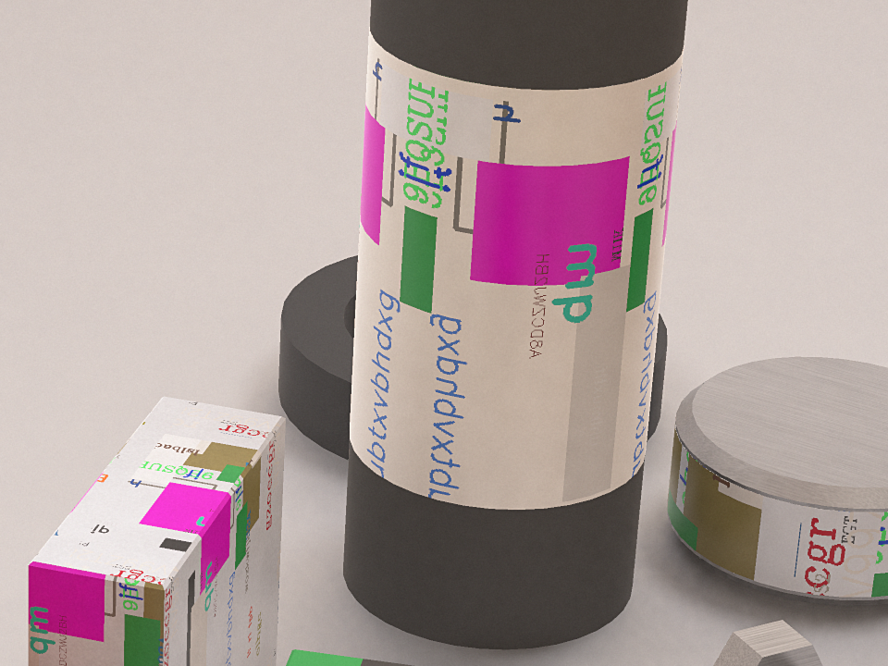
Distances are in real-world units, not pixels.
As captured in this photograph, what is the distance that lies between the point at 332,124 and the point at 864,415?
321 millimetres

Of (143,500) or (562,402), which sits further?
(562,402)

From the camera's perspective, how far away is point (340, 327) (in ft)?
2.935

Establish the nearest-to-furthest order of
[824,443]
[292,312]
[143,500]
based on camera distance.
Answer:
[143,500]
[824,443]
[292,312]

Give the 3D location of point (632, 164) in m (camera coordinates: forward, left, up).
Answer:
(0.740, -0.045, 0.040)

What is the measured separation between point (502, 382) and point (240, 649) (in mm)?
90

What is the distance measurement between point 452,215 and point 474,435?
2.25 inches

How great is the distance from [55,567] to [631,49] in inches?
7.11

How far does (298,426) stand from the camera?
34.96 inches

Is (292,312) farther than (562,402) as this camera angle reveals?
Yes

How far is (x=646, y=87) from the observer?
2.405ft

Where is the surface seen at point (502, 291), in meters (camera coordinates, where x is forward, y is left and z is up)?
(0.743, -0.014, 0.010)

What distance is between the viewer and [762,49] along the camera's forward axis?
1.199 m

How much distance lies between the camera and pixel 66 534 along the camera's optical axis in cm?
68.1

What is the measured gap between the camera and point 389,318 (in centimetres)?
76.1

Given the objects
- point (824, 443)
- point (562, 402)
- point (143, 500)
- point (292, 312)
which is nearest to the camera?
point (143, 500)

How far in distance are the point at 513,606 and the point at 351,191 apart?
296mm

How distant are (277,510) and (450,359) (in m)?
0.055

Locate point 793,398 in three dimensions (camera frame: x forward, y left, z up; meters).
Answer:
(0.845, -0.094, -0.018)

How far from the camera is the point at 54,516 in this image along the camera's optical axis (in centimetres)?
83.4

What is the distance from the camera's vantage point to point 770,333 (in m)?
0.965

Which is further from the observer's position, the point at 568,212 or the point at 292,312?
the point at 292,312

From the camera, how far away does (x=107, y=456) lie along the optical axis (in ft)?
2.844
